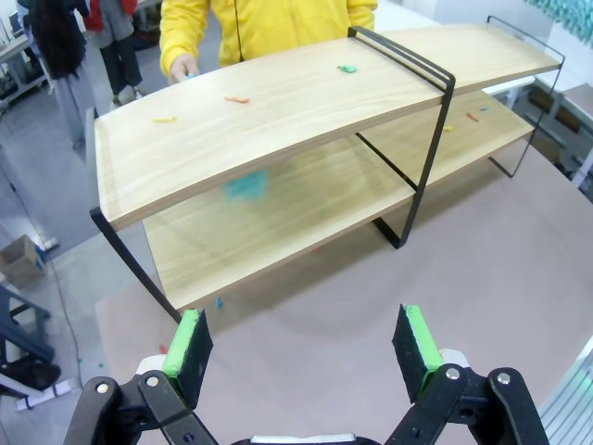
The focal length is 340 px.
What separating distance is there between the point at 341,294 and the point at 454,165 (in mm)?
305

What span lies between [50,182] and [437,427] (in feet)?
9.23

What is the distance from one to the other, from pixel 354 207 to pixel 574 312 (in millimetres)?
538

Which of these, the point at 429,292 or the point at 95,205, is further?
the point at 429,292

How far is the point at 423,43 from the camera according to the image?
0.46 metres

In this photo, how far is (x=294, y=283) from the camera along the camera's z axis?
0.60m

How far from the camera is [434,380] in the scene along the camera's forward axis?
0.09 m

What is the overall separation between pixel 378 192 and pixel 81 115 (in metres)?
2.49

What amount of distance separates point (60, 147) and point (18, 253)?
1.27 meters

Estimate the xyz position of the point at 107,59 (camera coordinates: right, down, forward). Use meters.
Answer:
(-1.586, -1.410, 2.270)

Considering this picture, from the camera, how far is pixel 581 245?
0.61 meters

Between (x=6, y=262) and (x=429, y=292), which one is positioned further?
(x=6, y=262)

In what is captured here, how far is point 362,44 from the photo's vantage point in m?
0.45

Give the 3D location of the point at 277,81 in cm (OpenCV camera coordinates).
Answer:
(-2.3, -17.8, 38.2)

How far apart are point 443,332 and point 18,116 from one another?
4575mm

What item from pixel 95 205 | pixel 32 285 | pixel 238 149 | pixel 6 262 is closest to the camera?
pixel 95 205

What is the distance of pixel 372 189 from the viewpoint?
51.4cm

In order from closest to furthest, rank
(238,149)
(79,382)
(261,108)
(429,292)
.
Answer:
(238,149)
(261,108)
(429,292)
(79,382)

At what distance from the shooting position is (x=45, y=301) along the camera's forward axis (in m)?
1.48

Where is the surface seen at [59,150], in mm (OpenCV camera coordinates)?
(-2014, -653, 2313)

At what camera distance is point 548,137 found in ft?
7.01

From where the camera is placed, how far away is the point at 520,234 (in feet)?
2.09
